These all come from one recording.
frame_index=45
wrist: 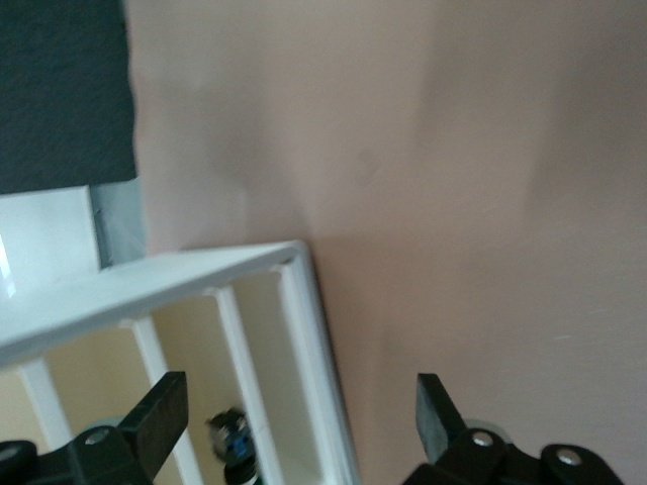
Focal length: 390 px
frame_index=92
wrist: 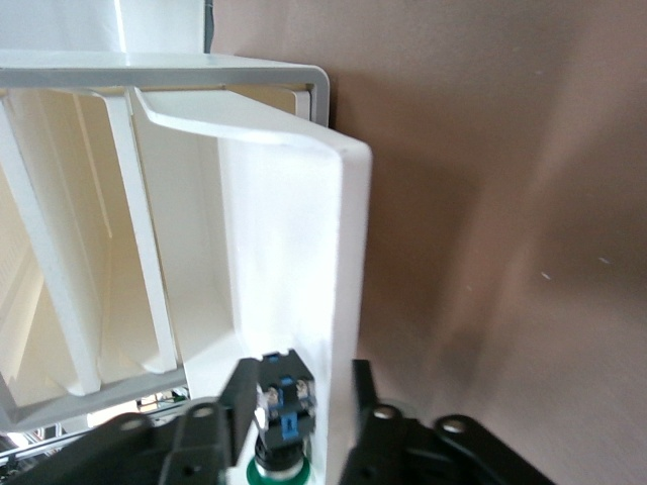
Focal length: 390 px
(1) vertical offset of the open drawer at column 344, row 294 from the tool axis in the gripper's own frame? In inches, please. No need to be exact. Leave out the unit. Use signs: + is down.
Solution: -2
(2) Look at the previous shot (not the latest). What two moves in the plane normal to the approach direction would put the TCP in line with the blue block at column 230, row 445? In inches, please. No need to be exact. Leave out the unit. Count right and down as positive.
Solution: [-3, 6]
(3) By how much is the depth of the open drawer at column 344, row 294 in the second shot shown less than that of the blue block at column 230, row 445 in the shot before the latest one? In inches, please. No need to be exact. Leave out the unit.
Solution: 8
